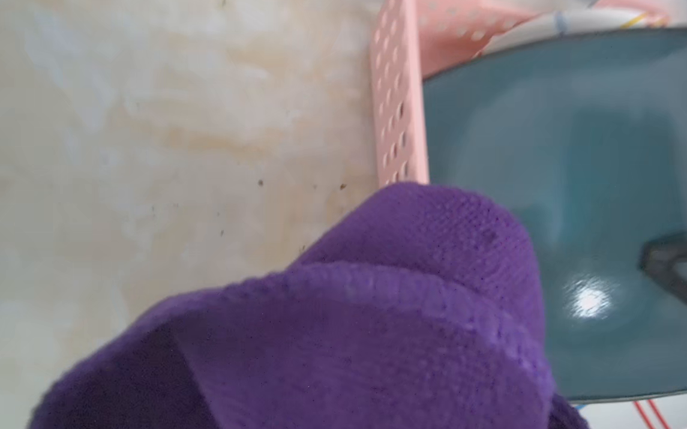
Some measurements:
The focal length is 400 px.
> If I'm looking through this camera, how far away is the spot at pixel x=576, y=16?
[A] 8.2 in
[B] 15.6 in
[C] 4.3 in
[A] 8.2 in
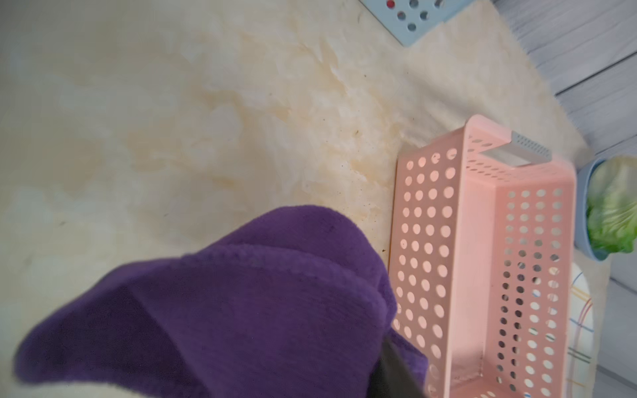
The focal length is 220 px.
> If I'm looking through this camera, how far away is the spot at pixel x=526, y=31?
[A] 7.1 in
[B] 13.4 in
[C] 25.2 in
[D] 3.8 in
[B] 13.4 in
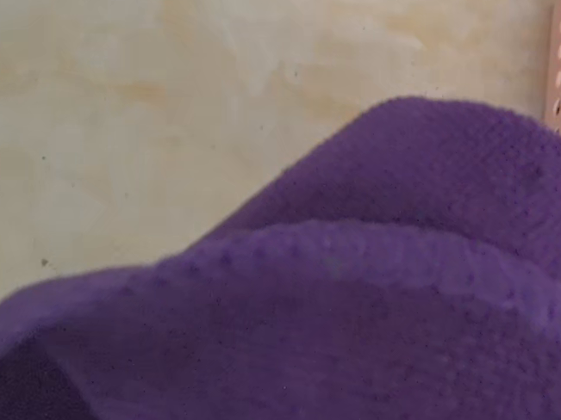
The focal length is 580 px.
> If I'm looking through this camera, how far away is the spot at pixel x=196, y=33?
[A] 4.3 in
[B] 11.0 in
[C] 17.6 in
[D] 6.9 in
[B] 11.0 in
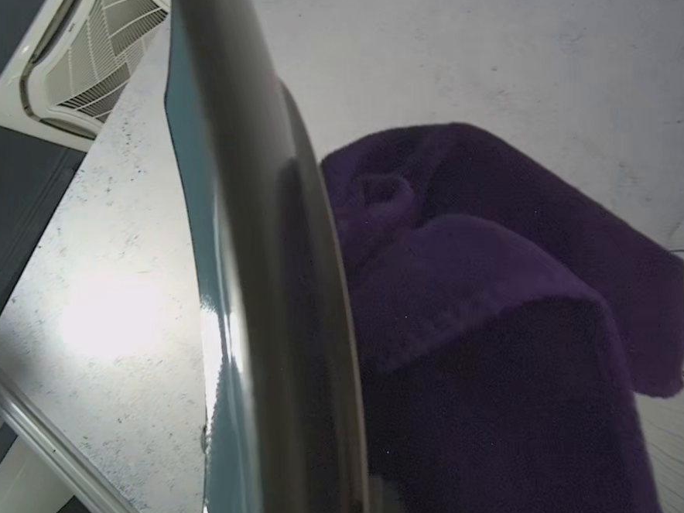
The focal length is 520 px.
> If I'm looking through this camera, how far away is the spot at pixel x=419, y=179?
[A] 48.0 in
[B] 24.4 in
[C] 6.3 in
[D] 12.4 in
[C] 6.3 in
